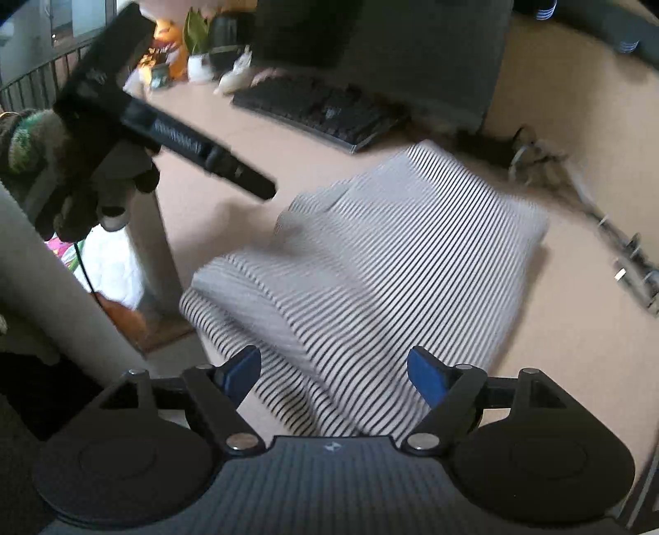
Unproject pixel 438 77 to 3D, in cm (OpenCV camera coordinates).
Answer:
(14.1, -27.2, 33.2)

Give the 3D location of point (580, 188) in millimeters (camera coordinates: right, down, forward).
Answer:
(400, -147, 364)

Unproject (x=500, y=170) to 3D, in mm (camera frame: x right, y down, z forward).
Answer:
(275, -180, 434)

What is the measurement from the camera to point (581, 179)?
1.180 feet

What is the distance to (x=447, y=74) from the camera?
0.320 meters

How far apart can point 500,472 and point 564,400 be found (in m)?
0.038

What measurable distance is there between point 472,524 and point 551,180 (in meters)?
0.550

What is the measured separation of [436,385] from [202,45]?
1.240m

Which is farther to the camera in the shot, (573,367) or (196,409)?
(573,367)

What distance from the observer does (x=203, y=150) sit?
164mm

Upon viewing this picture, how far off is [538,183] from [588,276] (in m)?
0.225

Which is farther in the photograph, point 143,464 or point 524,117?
point 524,117

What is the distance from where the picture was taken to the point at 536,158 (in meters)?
0.406

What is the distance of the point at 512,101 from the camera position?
1.324 ft

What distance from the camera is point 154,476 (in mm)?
42

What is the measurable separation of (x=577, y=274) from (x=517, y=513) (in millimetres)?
342

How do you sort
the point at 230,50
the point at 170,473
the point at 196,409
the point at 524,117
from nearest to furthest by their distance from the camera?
the point at 170,473 < the point at 196,409 < the point at 524,117 < the point at 230,50

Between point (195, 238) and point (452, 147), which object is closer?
point (195, 238)

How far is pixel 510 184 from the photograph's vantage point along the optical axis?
0.403 metres

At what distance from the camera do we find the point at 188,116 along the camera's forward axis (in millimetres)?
567

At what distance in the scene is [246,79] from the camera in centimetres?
70.1

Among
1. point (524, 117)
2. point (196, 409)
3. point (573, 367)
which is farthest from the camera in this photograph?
point (524, 117)

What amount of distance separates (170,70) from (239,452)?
4.526ft
